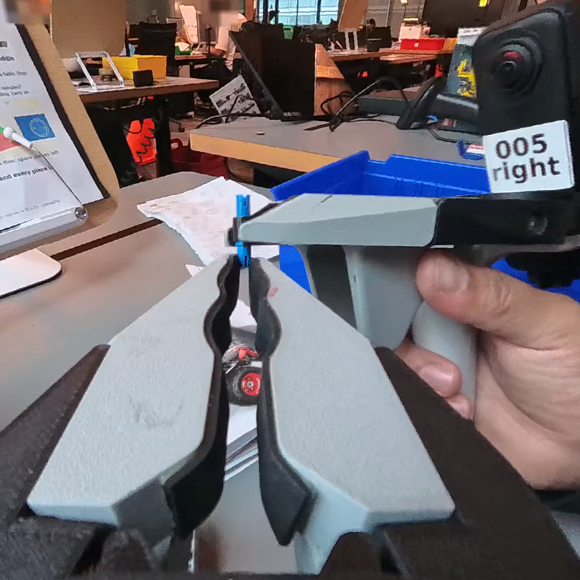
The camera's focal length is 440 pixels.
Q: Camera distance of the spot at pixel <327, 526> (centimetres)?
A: 6.8
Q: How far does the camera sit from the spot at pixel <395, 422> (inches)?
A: 3.1
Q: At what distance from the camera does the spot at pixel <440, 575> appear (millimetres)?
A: 58
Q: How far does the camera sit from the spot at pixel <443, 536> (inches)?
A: 2.5
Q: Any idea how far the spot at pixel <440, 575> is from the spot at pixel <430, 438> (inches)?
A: 0.9
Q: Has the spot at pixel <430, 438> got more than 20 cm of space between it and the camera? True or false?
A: false
